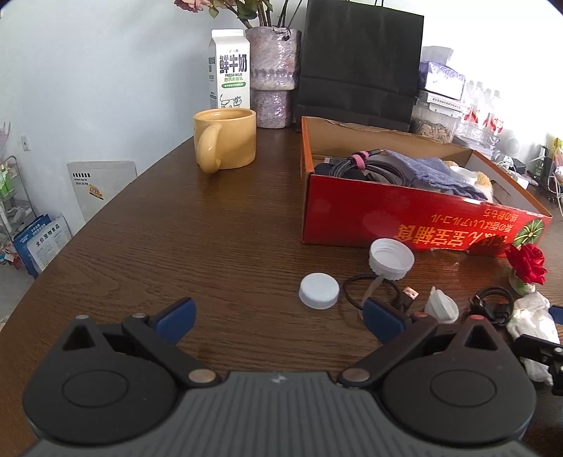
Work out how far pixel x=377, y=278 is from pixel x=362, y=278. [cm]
Roughly 1.3 cm.

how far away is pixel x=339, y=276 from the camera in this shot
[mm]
213 mm from the camera.

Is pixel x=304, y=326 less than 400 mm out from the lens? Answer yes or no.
yes

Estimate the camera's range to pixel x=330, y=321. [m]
Approximately 0.177 m.

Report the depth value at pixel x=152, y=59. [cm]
Somewhere near 57.8 cm.

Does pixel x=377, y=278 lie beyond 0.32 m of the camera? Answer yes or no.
no

